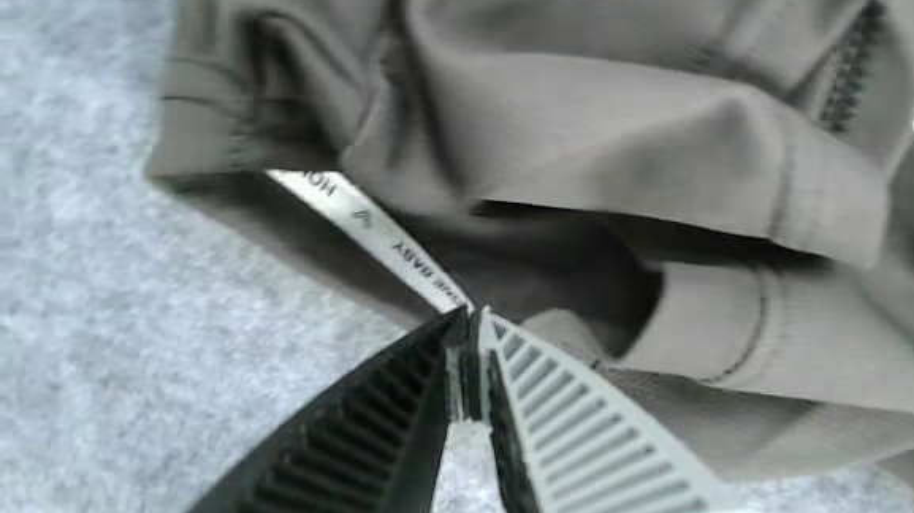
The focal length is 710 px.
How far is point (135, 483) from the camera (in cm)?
19.3
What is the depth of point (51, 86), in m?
0.17
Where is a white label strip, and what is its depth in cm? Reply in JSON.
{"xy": [373, 236], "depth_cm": 17.4}
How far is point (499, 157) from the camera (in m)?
0.12
